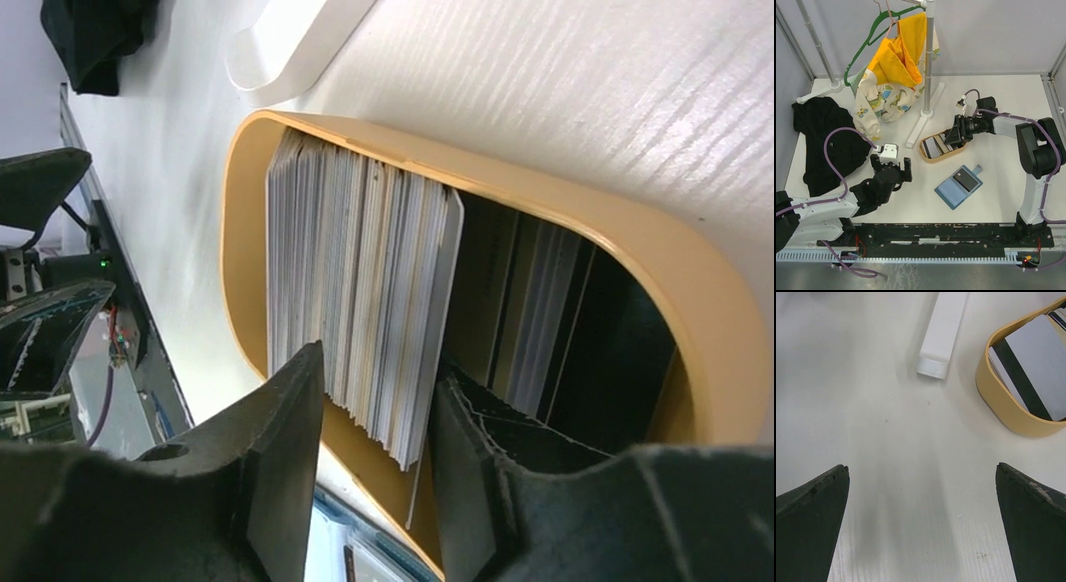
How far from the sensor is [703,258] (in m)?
0.101

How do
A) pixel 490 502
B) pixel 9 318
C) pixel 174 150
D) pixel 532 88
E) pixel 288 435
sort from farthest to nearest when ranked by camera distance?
pixel 174 150 > pixel 9 318 > pixel 532 88 > pixel 288 435 > pixel 490 502

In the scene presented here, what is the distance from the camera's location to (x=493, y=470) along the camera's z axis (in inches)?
2.55

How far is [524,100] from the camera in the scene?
148 mm

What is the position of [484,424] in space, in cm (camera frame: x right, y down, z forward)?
(1.6, 2.2, 8.7)

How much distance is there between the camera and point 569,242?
120 millimetres

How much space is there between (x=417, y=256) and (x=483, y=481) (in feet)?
0.256

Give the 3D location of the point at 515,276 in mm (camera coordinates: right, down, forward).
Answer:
(33, -4, 135)

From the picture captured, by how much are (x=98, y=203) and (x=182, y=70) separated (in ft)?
0.992

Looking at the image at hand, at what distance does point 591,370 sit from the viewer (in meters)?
0.126

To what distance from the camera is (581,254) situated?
120 millimetres

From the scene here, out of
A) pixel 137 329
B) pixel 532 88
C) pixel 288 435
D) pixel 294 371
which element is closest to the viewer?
pixel 288 435

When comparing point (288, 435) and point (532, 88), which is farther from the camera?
point (532, 88)

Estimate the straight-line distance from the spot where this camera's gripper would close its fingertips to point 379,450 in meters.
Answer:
0.039

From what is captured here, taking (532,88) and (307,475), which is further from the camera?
(532,88)

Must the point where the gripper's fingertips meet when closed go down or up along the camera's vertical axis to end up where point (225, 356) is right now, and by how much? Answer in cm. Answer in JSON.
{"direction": "down", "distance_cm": 2.7}

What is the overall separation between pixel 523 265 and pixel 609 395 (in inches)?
1.45

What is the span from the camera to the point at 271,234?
0.179 m

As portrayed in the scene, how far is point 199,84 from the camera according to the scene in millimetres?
327

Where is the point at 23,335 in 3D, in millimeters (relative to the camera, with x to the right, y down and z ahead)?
(-180, 22, 254)

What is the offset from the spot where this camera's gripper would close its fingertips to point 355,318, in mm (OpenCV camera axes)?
(-6, -9, 10)

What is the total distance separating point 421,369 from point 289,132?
3.70 inches

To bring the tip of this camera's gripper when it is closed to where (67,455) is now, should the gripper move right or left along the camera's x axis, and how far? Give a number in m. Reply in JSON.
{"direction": "left", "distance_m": 0.017}

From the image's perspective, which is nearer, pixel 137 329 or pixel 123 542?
pixel 123 542

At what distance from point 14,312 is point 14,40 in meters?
0.548

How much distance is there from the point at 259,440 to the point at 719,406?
73mm

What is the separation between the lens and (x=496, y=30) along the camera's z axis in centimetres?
15.2
